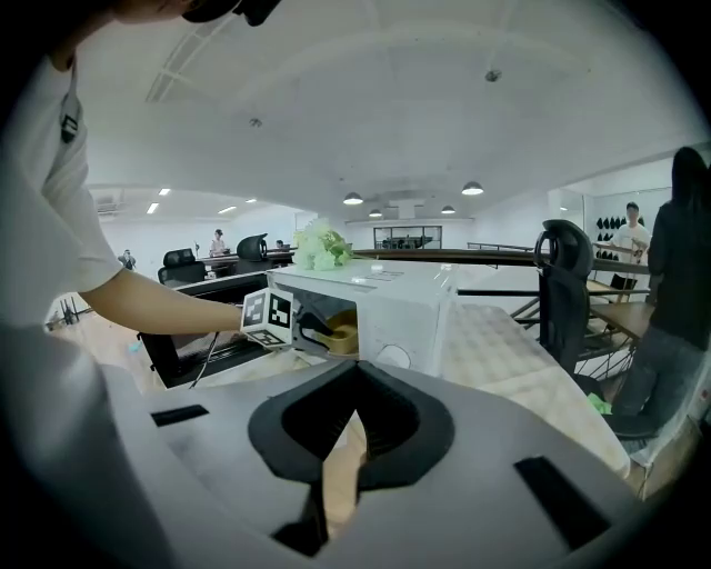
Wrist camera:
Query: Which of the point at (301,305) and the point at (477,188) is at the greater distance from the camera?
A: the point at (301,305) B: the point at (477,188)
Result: B
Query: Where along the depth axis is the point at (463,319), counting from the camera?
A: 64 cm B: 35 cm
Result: A
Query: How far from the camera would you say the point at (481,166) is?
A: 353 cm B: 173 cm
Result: A
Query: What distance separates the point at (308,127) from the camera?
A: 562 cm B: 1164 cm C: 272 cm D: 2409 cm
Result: C
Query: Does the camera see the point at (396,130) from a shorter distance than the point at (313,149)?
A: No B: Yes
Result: B
